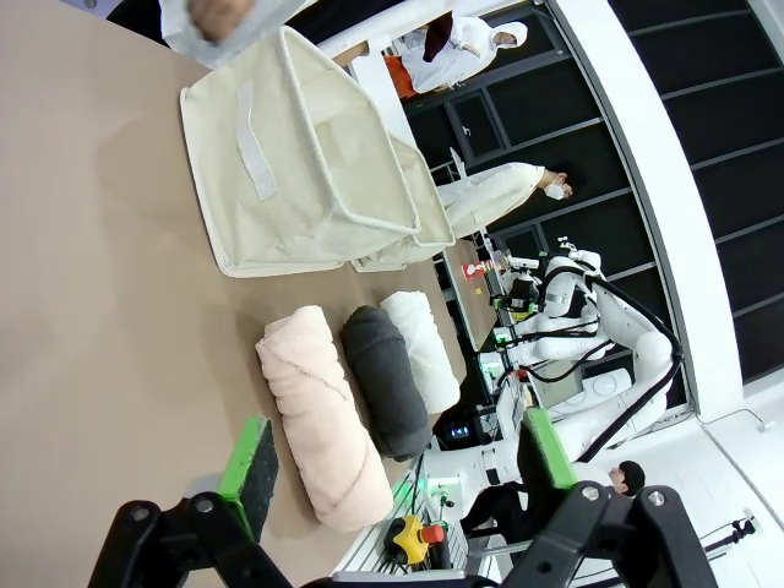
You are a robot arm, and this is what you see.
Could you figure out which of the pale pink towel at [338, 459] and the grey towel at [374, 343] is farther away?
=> the grey towel
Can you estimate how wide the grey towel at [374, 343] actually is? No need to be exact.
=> 7 centimetres
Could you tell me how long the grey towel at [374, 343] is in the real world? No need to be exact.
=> 21 centimetres
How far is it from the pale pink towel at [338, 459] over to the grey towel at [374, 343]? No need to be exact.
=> 20 centimetres
